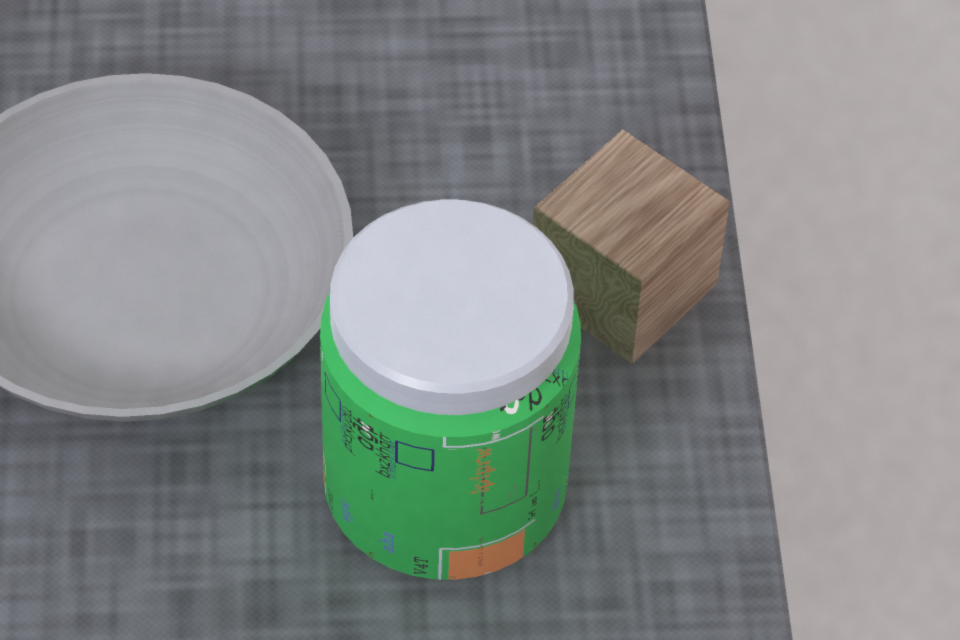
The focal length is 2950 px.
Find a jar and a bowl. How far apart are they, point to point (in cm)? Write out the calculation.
Jar: pixel (448, 388), depth ≈ 86.6 cm
Bowl: pixel (158, 245), depth ≈ 102.3 cm
Difference across the image ≈ 11.2 cm
Depth difference = 102.3 - 86.6 = 15.7 cm
Distance = √(difference across the image² + depth difference²) = √(11.2² + 15.7²) = 19.3 cm
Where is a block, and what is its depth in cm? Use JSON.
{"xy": [634, 242], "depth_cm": 97.6}
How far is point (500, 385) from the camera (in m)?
0.87
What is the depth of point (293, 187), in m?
1.02
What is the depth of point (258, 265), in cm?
101.8
